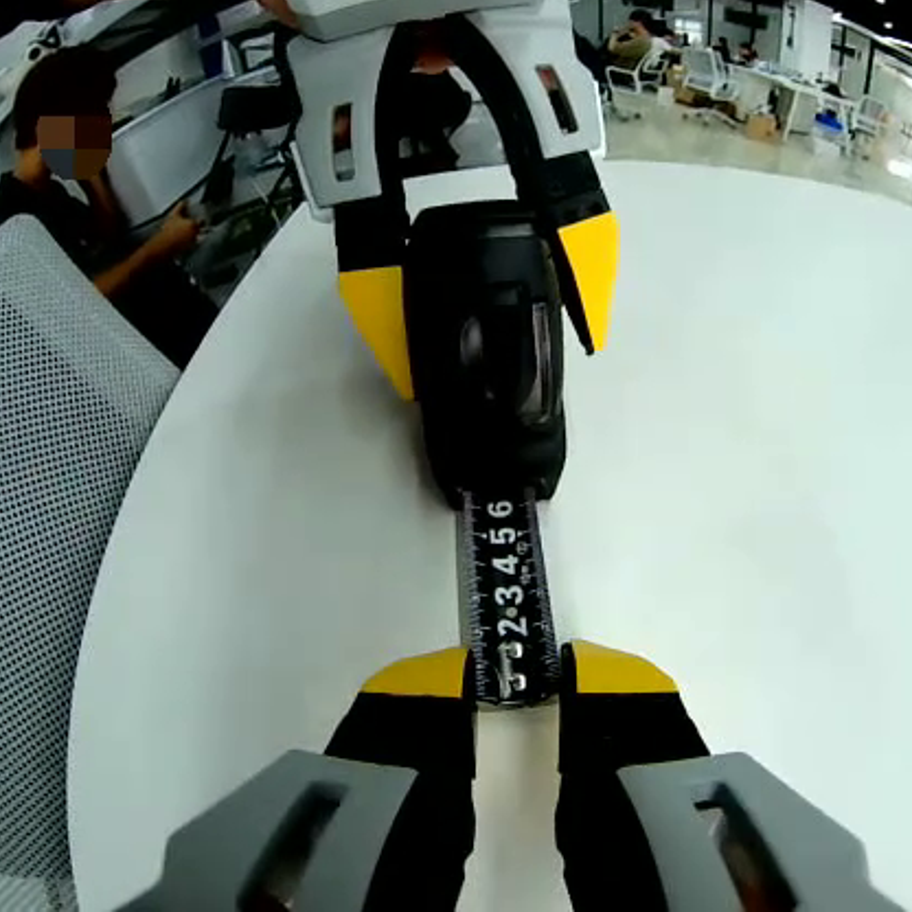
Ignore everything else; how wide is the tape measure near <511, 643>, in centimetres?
2.3cm
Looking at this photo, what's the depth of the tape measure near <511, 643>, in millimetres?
114mm
